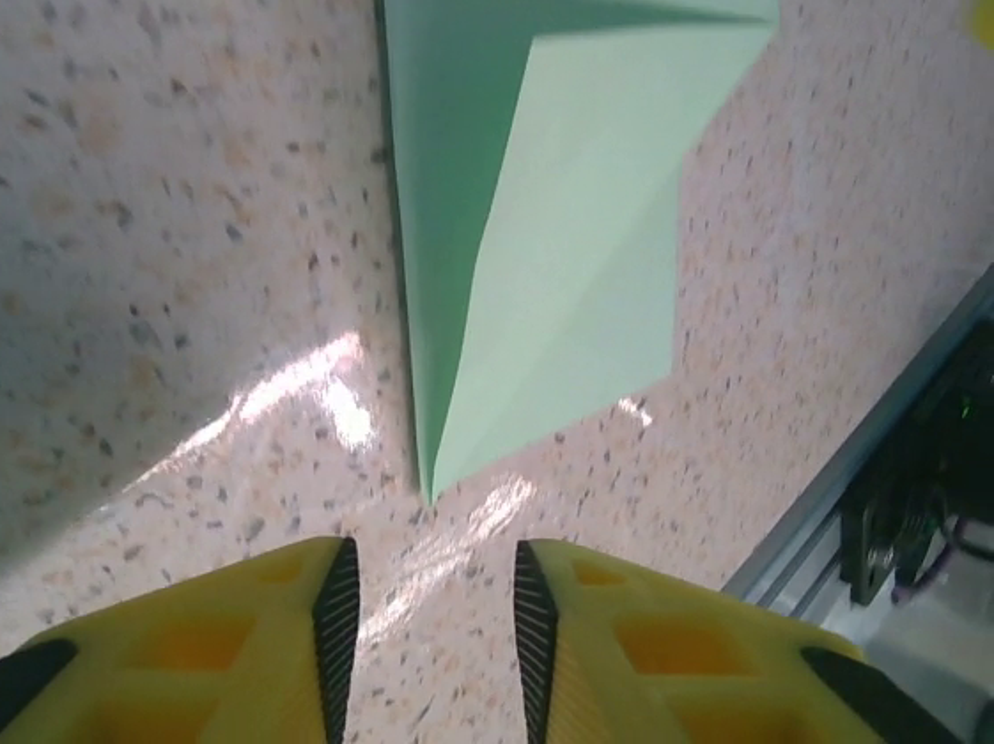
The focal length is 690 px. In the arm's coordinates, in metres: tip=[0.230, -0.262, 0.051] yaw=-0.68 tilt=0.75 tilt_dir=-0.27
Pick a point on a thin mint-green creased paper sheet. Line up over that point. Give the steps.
Thin mint-green creased paper sheet: pixel (574, 7)
Going straight down, the gripper lands at: (287, 472)
Error right in the picture ~ 0.064 m
Error up in the picture ~ 0.086 m
Picture right, in the arm's axes = (cos(yaw), sin(yaw)) = (cos(-0.68), sin(-0.68)) = (0.778, -0.629)
Picture up, in the arm's axes = (-sin(yaw), cos(yaw)) = (0.629, 0.778)
Move = error right * picture right + error up * picture up = 0.064 * (0.778, -0.629) + 0.086 * (0.629, 0.778) = (0.104, 0.027) m
Goal = tip + move = (0.230, -0.262) + (0.104, 0.027) = (0.334, -0.235) m
Length of the move = sqrt(0.104**2 + 0.027**2) = 0.107 m
Lined up before the move (within 0.02 m)? 0.107 >= 0.02, so no
